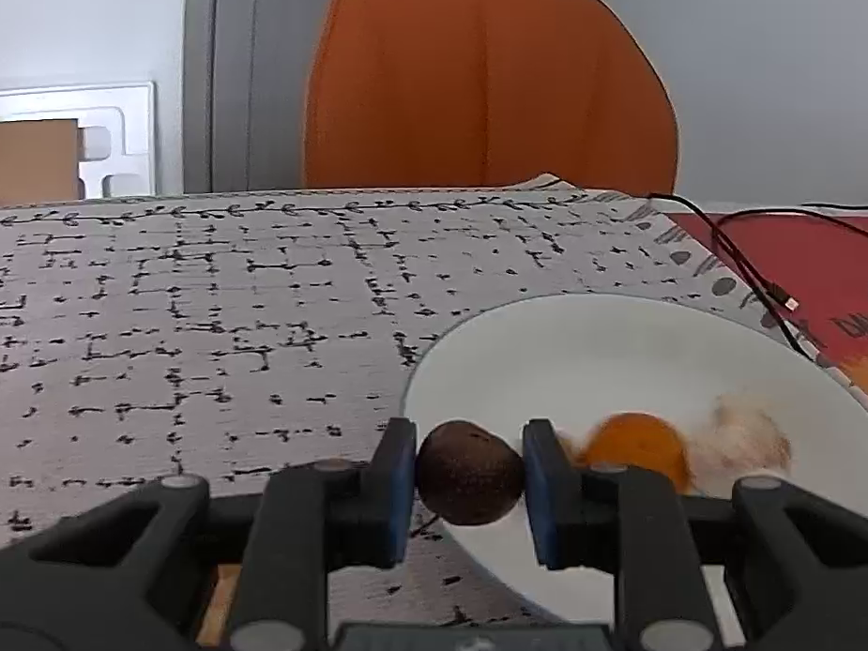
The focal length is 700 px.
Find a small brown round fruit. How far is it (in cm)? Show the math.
Position in the image: (469, 472)
Opposite edges: (420, 448), (515, 505)
Size in pixels = sqrt((515 - 420)^2 + (505 - 448)^2) = 111 px
Real size: about 2.1 cm
Distance from the camera = focal length * real size / size in pixels = 700 * 2.1 / 111 = 13.2 cm
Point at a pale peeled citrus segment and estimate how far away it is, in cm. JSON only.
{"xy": [749, 444], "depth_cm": 27.1}
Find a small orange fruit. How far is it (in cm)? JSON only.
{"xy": [636, 444], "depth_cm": 25.1}
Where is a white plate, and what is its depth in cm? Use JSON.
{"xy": [631, 348], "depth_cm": 33.0}
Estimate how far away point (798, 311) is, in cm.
45.7
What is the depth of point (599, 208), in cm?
54.5
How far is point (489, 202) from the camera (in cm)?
53.1
